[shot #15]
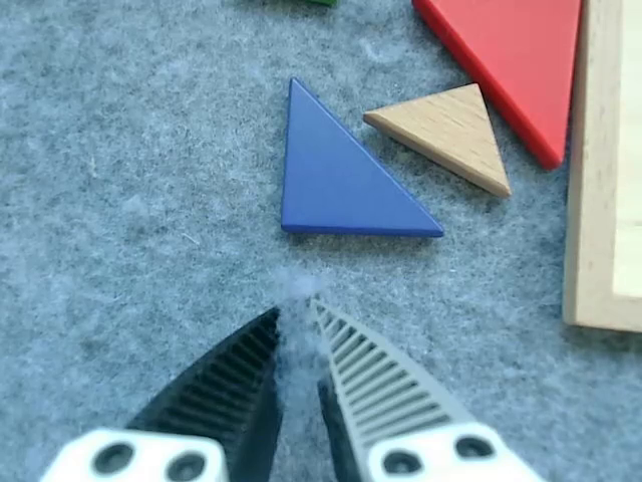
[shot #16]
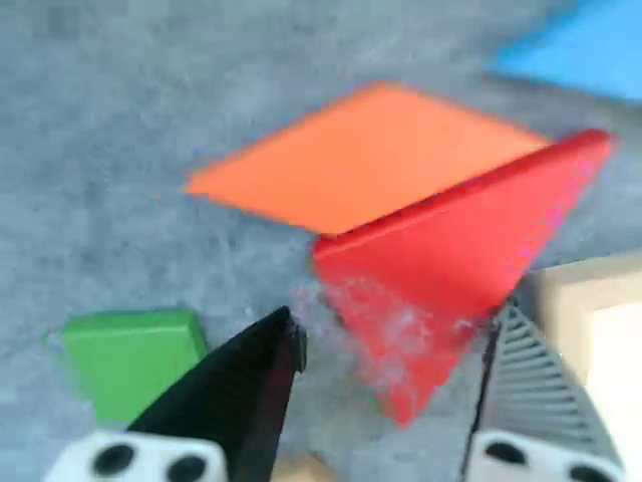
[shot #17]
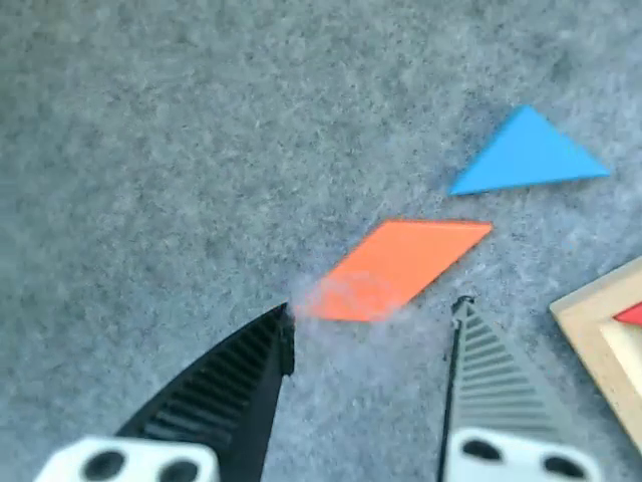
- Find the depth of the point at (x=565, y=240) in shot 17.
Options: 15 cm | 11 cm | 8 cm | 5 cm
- 15 cm
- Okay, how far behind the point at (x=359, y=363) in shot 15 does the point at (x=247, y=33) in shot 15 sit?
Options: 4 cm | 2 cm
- 4 cm
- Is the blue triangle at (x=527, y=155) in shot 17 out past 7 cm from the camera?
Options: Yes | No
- Yes
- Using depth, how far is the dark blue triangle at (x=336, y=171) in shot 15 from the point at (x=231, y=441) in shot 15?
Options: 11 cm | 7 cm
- 7 cm
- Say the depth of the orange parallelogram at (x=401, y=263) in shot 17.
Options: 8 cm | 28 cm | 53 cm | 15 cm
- 15 cm
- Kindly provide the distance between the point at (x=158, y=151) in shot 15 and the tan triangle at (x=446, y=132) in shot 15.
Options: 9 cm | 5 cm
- 9 cm
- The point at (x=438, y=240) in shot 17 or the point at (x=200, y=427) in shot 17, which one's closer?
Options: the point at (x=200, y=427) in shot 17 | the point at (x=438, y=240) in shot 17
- the point at (x=200, y=427) in shot 17
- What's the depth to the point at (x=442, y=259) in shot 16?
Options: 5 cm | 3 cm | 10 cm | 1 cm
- 10 cm
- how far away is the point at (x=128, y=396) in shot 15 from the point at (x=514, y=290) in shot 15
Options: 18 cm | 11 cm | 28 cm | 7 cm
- 11 cm
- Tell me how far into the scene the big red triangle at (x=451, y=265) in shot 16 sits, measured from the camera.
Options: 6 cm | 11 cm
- 11 cm
